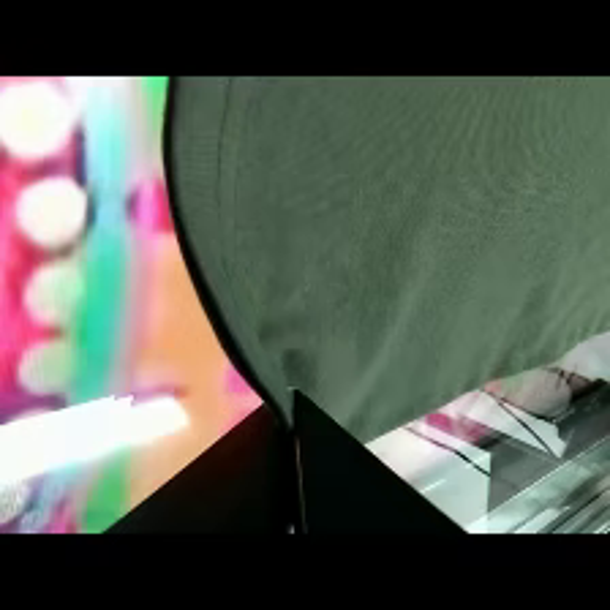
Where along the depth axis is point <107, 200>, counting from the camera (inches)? 6.8
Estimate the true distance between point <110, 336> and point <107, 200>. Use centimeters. 4.3
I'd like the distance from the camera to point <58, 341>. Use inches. 7.3
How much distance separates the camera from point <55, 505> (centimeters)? 21.6
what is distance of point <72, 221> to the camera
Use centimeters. 17.0
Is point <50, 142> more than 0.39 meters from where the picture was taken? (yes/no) no
